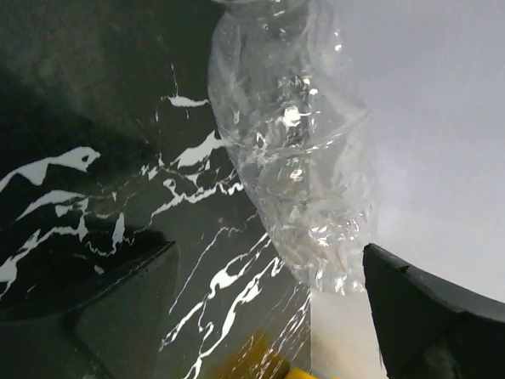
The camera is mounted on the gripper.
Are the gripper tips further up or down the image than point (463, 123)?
Down

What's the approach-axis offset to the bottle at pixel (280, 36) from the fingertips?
~6.0 cm

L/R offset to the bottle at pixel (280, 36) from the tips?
Right 0.5 cm

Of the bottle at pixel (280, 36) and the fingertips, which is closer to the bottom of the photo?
The fingertips

